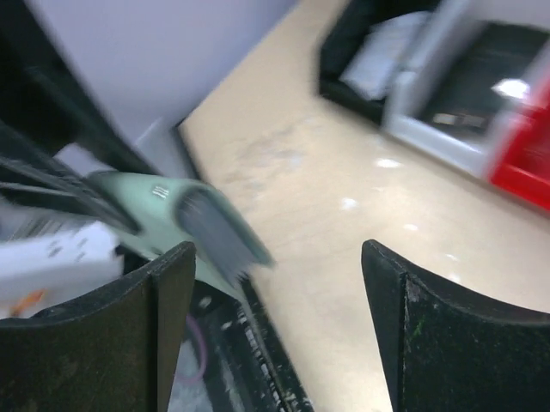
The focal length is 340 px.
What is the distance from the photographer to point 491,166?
0.323m

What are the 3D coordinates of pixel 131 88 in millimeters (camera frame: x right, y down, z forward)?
(-264, -215, 590)

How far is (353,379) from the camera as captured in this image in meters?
0.397

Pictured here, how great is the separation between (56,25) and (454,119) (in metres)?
0.539

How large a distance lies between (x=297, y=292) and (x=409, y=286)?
1.221 ft

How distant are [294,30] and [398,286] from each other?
1.770 feet

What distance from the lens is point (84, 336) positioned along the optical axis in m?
0.065

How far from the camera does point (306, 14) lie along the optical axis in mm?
535

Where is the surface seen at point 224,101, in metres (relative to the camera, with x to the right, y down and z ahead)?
(-0.099, -0.192, 0.593)

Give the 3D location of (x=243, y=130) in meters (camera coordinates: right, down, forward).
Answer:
(-0.061, -0.132, 0.557)

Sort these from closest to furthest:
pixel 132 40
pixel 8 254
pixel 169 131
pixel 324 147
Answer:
1. pixel 8 254
2. pixel 324 147
3. pixel 132 40
4. pixel 169 131

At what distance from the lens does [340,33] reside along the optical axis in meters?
0.426

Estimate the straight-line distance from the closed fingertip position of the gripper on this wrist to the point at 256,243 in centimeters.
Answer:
2.6

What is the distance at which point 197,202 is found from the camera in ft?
0.496

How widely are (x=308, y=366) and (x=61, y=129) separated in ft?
1.250

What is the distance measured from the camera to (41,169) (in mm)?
153

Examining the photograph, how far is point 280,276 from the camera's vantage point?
473mm

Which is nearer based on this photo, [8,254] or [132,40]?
[8,254]

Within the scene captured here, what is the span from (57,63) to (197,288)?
0.425 meters

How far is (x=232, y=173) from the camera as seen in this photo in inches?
21.78

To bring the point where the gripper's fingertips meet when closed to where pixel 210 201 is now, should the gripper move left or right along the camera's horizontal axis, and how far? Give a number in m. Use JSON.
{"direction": "left", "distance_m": 0.031}

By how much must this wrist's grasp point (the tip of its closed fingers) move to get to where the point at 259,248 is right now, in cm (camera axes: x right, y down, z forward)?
(-1.0, 0.4, 2.6)

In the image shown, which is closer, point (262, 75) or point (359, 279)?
point (359, 279)

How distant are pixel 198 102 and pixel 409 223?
0.467m

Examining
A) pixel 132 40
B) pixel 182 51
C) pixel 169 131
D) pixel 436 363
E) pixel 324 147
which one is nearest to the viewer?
pixel 436 363

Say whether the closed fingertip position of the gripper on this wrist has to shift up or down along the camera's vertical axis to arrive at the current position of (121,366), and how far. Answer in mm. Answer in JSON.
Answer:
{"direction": "down", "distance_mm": 21}

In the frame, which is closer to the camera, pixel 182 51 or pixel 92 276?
pixel 92 276
